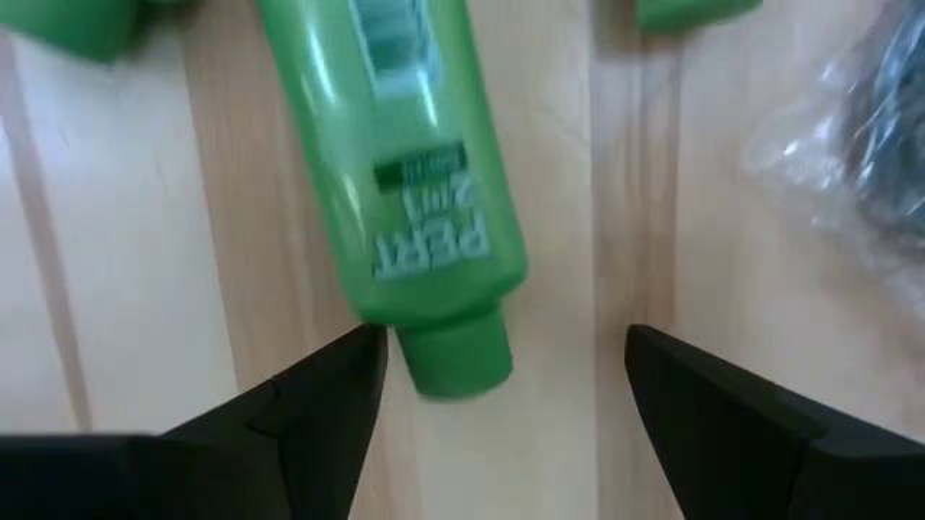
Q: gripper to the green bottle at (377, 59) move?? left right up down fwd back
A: Left: 2.5 cm, up: 6.0 cm, back: 0.7 cm
